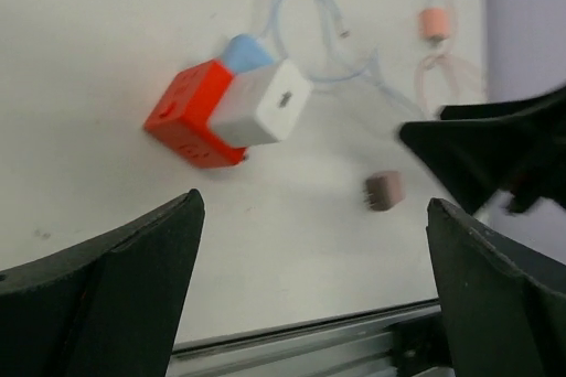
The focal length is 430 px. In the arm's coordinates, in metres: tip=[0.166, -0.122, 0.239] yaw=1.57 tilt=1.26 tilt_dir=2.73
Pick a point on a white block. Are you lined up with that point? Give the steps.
White block: at (258, 111)
Going straight down, the gripper lands at: (67, 214)
Offset right in the image: about 0.061 m
Offset up in the image: about 0.065 m
Image right, in the arm's axes = (cos(yaw), sin(yaw)) = (cos(1.57), sin(1.57)) = (0.001, 1.000)
Image up, in the arm's axes = (-sin(yaw), cos(yaw)) = (-1.000, 0.001)
Move = offset right * image right + offset up * image up = 0.061 * (0.001, 1.000) + 0.065 * (-1.000, 0.001) = (-0.065, 0.061) m
New position = tip + move = (0.166, -0.122) + (-0.065, 0.061) = (0.101, -0.061) m
Length of the move = sqrt((-0.065)^2 + 0.061^2) = 0.089 m
Lined up (within 0.02 m)? 0.089 >= 0.02, so no
